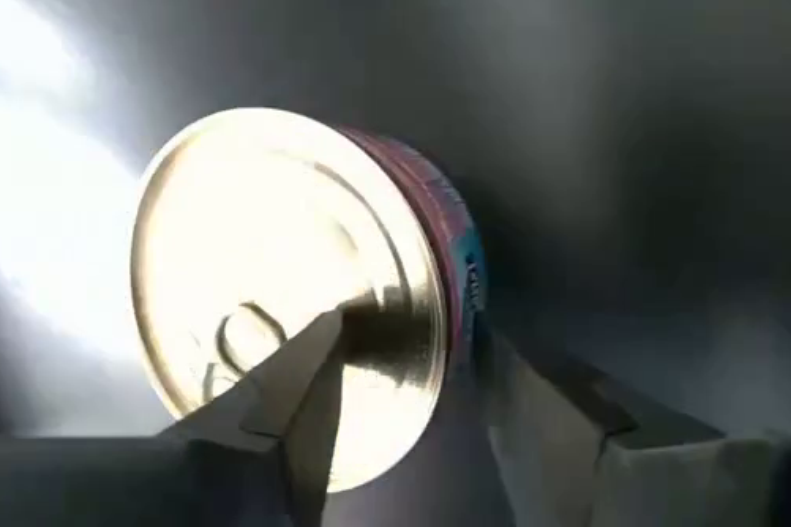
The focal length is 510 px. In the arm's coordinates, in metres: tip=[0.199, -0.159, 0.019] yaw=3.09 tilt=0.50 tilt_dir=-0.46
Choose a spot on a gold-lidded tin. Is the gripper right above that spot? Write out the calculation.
Gold-lidded tin: pixel (294, 289)
Going straight down, the gripper lands at: (415, 338)
Offset right in the picture ≈ -0.019 m
Offset up in the picture ≈ 0.012 m
Picture right, in the arm's axes = (cos(yaw), sin(yaw)) = (cos(3.09), sin(3.09)) = (-0.999, 0.052)
Picture up, in the arm's axes = (-sin(yaw), cos(yaw)) = (-0.052, -0.999)
Move = offset right · picture right + offset up · picture up = -0.019 · (-0.999, 0.052) + 0.012 · (-0.052, -0.999) = (0.018, -0.013) m
New position = tip + move = (0.199, -0.159) + (0.018, -0.013) = (0.217, -0.172) m
Distance to move = √(0.018² + (-0.013)²) = 0.022 m
Lined up (within 0.02 m)? 0.022 ≥ 0.02, so no
